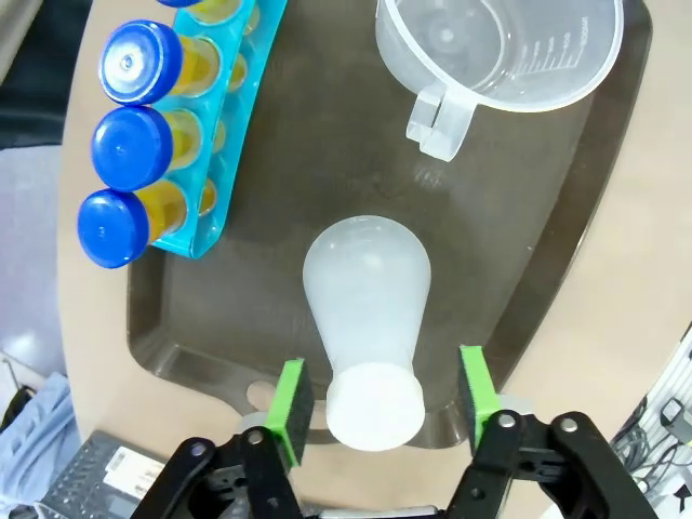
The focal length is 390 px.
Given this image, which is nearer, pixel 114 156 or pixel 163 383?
pixel 114 156

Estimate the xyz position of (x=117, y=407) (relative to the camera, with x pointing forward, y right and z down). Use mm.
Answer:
(338, -239, 146)

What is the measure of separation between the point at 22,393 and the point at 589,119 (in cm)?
249.7

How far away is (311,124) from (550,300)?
19.5 cm

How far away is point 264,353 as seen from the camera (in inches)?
11.74

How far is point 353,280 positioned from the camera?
0.624 ft

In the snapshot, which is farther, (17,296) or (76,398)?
(17,296)

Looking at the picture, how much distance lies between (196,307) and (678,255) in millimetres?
415

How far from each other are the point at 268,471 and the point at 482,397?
64 millimetres

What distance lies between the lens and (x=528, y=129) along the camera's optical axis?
0.228m

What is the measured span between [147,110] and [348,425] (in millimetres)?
141

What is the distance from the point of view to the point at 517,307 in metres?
0.270

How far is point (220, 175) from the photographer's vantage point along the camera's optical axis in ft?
0.706

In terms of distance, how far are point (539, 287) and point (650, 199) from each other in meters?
0.127

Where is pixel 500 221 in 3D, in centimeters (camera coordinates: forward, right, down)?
(25.3, 10.2, -3.0)

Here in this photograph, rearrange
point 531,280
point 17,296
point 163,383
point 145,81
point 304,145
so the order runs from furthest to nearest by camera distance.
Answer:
1. point 17,296
2. point 163,383
3. point 531,280
4. point 304,145
5. point 145,81

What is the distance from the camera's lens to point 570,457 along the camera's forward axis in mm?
78

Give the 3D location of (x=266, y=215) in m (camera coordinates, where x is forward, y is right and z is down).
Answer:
(0.254, -0.055, -0.033)

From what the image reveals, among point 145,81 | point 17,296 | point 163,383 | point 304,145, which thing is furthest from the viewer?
point 17,296

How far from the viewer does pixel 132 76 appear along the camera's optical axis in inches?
4.61

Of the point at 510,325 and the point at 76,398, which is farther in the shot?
the point at 76,398

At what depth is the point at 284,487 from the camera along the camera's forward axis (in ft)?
0.261

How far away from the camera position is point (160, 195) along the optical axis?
0.169 m
